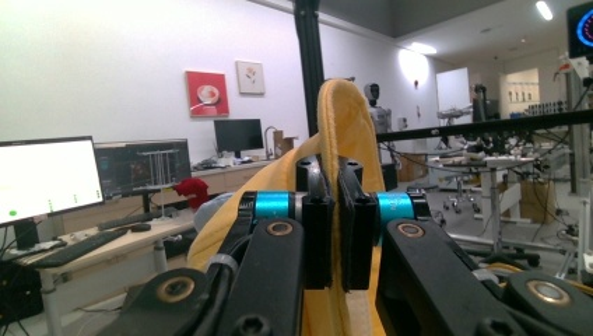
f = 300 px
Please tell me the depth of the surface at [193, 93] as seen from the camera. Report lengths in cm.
339.8 cm.
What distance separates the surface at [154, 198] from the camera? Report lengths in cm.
202.0 cm.
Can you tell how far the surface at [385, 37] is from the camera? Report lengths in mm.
6010 mm.
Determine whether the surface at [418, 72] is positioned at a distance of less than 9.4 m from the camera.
Yep.
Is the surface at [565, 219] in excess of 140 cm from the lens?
Yep.
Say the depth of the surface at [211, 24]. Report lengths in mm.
3587 mm.
